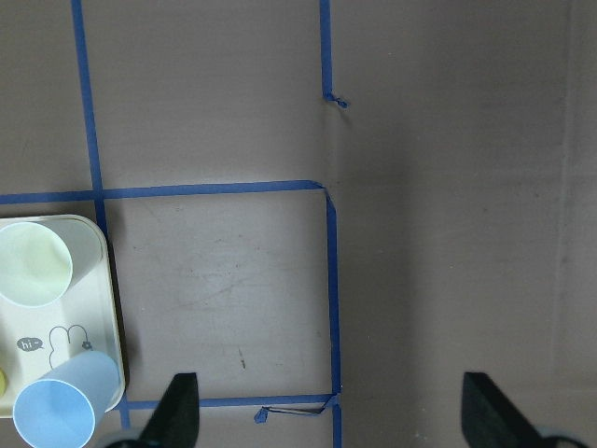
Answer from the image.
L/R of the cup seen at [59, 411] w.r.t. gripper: left
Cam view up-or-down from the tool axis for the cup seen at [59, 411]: down
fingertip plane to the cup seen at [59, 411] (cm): 26.4
